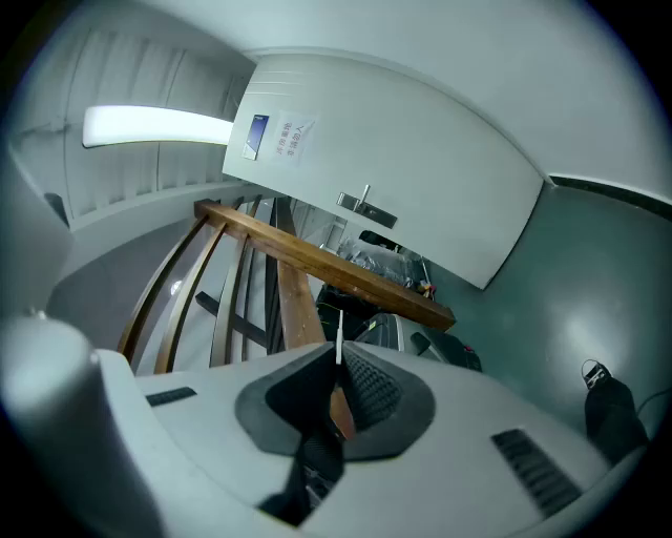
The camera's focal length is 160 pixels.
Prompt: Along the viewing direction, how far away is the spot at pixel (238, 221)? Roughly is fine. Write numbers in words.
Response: one hundred six centimetres

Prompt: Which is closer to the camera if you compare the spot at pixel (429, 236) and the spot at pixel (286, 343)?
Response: the spot at pixel (286, 343)

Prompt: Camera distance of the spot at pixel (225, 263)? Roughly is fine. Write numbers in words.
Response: two hundred sixty centimetres

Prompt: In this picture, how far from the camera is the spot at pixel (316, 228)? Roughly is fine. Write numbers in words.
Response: four hundred ninety-six centimetres

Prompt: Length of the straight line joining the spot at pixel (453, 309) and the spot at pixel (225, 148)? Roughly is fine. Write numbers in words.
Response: two hundred seventy-seven centimetres

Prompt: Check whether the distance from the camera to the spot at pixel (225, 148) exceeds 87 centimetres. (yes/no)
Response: yes

